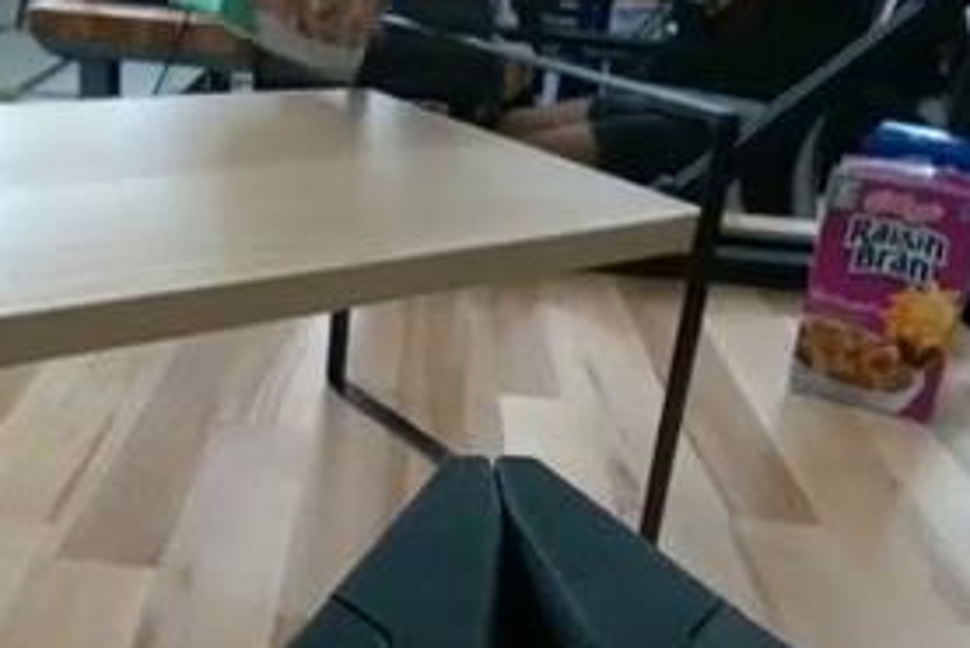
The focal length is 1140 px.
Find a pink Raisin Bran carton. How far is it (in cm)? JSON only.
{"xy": [901, 211], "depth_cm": 56.6}
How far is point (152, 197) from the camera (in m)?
0.33
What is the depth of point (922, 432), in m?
0.58
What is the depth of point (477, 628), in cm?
7.0
